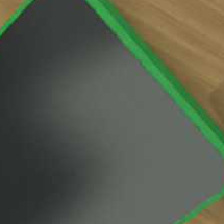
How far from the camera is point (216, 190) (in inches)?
6.17

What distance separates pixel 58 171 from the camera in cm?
17.7

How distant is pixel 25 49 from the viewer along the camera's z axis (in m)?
0.167

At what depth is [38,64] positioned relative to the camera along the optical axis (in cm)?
16.7

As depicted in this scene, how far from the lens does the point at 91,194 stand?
175 mm
